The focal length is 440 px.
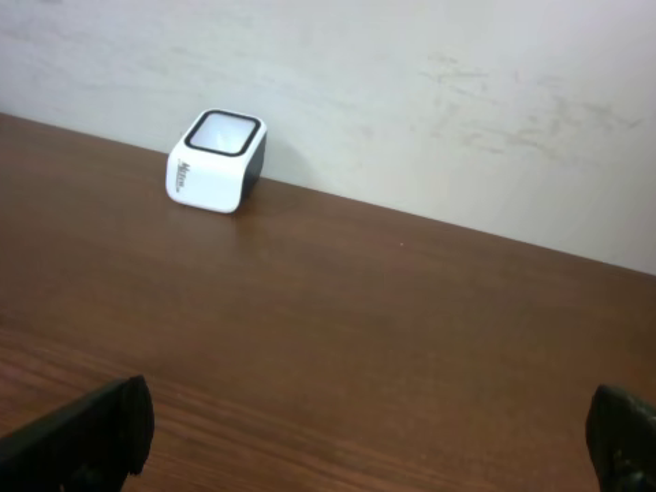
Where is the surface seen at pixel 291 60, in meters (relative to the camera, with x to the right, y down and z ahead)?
(-0.045, -0.237, 0.569)

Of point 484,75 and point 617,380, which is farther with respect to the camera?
point 484,75

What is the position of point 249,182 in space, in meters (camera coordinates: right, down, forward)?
(-0.098, -0.080, 0.567)

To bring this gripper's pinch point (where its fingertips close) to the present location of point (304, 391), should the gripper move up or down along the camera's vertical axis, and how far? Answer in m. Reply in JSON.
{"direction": "down", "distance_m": 0.070}

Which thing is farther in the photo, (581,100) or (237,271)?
(581,100)

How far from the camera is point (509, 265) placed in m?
0.54

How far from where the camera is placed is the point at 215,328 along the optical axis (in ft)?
1.19

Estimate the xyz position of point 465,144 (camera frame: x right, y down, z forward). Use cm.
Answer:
(17.9, -13.2, 56.4)

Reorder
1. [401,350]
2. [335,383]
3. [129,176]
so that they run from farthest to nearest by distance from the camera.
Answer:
1. [129,176]
2. [401,350]
3. [335,383]

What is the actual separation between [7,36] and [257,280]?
0.55 m

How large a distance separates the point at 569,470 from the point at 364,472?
0.14 meters

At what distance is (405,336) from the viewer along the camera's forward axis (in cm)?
38.8

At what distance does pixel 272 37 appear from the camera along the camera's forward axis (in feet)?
1.84

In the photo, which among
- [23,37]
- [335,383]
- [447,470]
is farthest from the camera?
[23,37]

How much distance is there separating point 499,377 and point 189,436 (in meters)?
0.24

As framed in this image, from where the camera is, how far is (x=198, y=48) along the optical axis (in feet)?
1.94

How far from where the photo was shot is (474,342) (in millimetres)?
396

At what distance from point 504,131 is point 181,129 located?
1.471 feet

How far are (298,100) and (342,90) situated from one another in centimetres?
6.1

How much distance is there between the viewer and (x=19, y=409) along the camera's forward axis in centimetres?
27.6

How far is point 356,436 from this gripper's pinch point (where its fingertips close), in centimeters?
21.7

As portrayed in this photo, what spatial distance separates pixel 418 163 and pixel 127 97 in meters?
0.42

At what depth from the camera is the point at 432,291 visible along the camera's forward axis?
18.08 inches

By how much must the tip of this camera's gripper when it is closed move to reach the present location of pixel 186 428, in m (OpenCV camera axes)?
(-0.093, 0.079, 0.186)

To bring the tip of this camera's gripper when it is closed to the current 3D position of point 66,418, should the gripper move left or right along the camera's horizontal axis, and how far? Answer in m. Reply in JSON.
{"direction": "left", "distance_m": 0.050}

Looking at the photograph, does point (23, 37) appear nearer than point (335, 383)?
No

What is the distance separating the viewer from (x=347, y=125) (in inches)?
23.24
